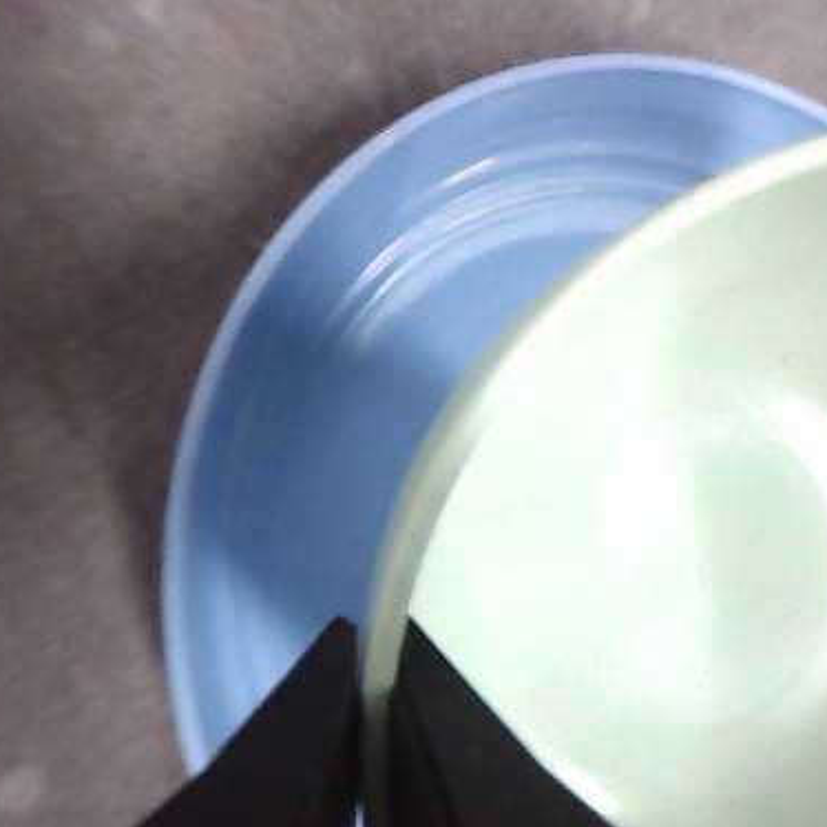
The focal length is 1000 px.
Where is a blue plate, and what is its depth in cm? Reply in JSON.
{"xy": [449, 222], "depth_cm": 20.5}
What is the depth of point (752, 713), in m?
0.162
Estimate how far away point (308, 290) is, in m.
0.187
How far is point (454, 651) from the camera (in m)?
0.140
